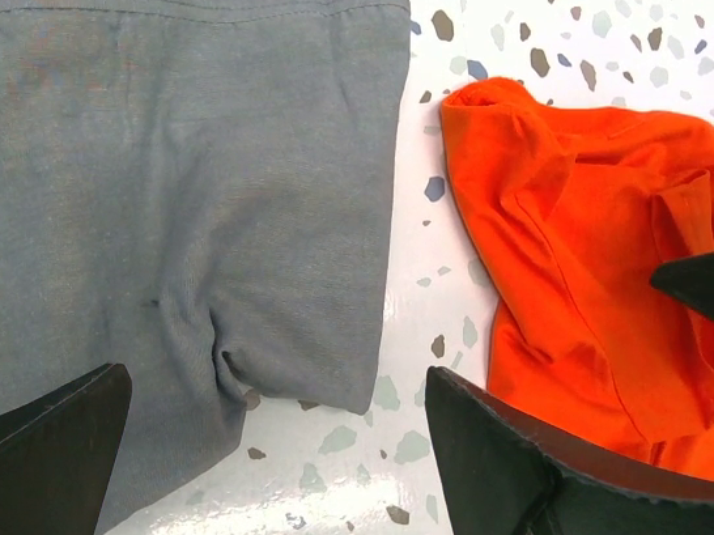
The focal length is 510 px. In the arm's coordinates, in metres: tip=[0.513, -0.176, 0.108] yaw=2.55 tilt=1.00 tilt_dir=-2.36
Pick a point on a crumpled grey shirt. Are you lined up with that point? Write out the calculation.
Crumpled grey shirt: pixel (140, 173)
Going straight down, the gripper lands at: (232, 372)
Offset right in the image ≈ -0.041 m
Offset up in the image ≈ 0.083 m
Image right, in the arm's axes = (cos(yaw), sin(yaw)) = (cos(2.55), sin(2.55)) = (-0.830, 0.558)
Image up, in the arm's axes = (-sin(yaw), cos(yaw)) = (-0.558, -0.830)
Move = offset right × image right + offset up × image up = -0.041 × (-0.830, 0.558) + 0.083 × (-0.558, -0.830) = (-0.012, -0.092) m
Goal = tip + move = (0.513, -0.176) + (-0.012, -0.092) = (0.501, -0.268) m
Distance to move = √((-0.012)² + (-0.092)²) = 0.093 m
Lined up (within 0.02 m)? 0.093 ≥ 0.02, so no
